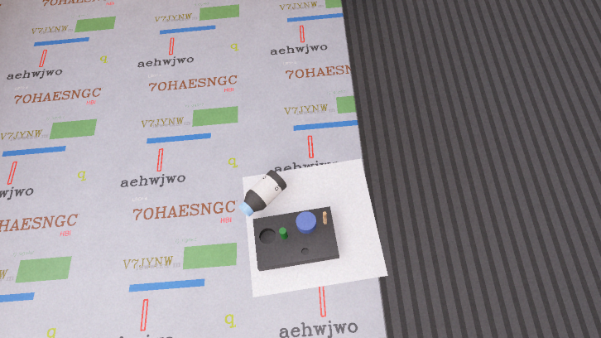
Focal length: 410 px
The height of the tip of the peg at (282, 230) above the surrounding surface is 31 millimetres.
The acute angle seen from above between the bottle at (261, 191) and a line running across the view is 46 deg.
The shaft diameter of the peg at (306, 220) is 39 millimetres.
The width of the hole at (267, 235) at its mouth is 33 millimetres.
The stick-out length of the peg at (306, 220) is 19 millimetres.
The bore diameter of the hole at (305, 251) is 14 millimetres.
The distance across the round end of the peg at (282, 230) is 14 millimetres.
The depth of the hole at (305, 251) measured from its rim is 7 millimetres.
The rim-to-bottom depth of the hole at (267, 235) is 15 millimetres.
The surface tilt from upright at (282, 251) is 90 deg.
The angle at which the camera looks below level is 61 deg.
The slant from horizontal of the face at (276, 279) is 0 deg.
